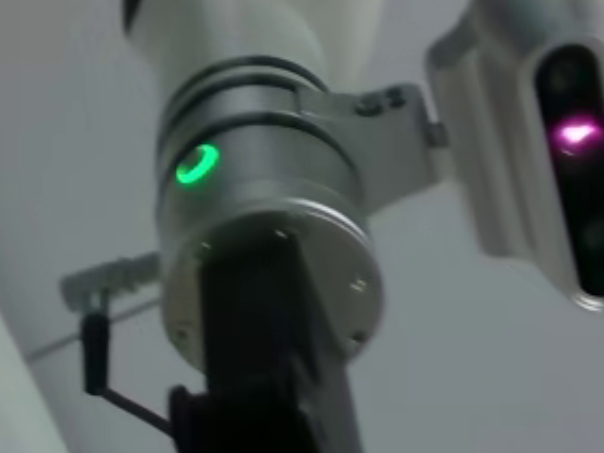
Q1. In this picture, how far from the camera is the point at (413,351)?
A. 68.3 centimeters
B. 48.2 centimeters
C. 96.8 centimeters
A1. A

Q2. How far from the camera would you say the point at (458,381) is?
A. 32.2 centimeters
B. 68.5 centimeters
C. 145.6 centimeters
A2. B

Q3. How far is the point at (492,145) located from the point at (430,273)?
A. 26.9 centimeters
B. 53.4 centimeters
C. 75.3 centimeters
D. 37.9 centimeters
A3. D

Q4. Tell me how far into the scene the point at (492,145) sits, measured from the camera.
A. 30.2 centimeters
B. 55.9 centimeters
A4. A

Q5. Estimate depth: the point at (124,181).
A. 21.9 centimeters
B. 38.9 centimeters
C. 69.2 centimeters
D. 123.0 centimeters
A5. C

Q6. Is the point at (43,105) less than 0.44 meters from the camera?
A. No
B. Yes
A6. A

